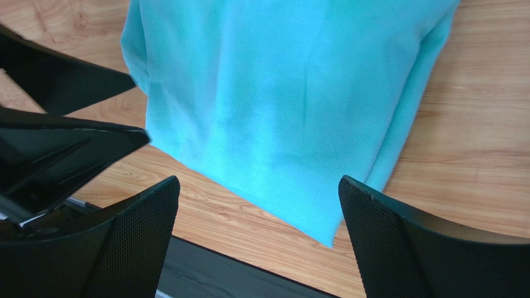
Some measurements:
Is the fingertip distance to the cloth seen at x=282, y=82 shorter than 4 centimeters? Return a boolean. False
